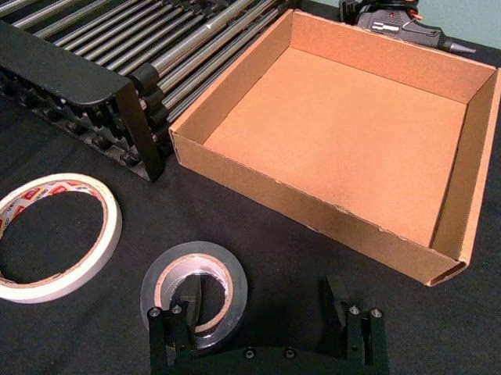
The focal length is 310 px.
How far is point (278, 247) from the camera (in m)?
0.207
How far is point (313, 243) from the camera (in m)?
0.208
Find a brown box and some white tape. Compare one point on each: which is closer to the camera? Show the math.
Brown box: at (355, 130), depth ≈ 26.7 cm
White tape: at (55, 287), depth ≈ 17.9 cm
Compare the depths: 17.9 < 26.7
Closer: white tape
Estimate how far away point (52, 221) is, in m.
0.218
